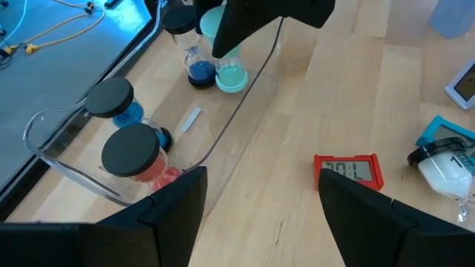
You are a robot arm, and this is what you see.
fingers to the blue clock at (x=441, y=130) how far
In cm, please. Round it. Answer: 25
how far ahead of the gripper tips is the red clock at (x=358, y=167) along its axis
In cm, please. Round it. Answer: 12
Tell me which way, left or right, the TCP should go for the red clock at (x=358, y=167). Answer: right
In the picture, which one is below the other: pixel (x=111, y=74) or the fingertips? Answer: the fingertips
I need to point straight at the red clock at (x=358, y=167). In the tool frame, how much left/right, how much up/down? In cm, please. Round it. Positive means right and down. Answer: 11, 6
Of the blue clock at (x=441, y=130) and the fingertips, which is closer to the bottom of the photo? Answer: the fingertips
